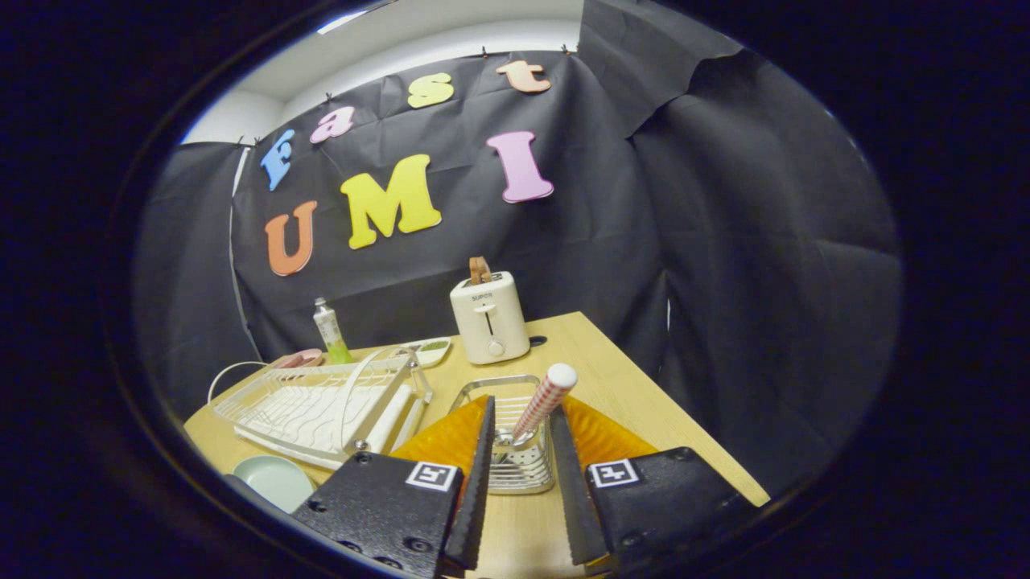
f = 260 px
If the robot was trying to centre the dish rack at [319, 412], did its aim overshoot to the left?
no

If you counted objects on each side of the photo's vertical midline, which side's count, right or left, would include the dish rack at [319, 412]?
left

